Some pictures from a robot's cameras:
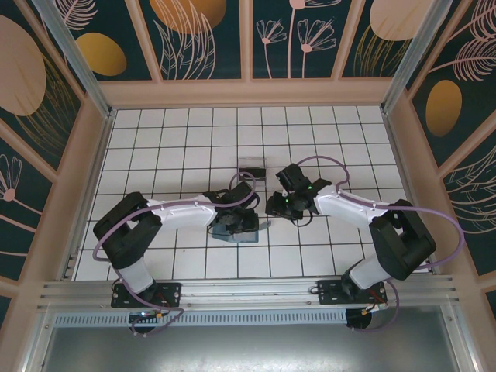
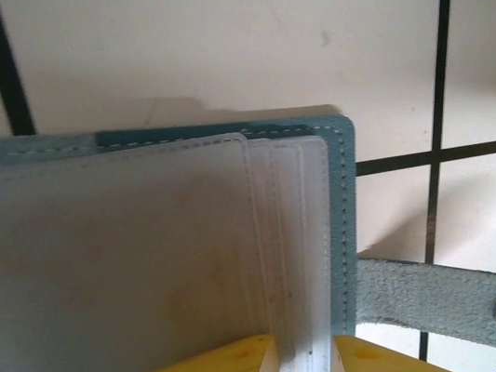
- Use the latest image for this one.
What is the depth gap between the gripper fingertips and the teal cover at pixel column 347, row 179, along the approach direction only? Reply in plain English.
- Roughly 0.020 metres ahead of the tips.
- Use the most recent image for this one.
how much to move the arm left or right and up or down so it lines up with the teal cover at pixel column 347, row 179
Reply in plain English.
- You'd go 0.012 metres to the right and 0.039 metres up.
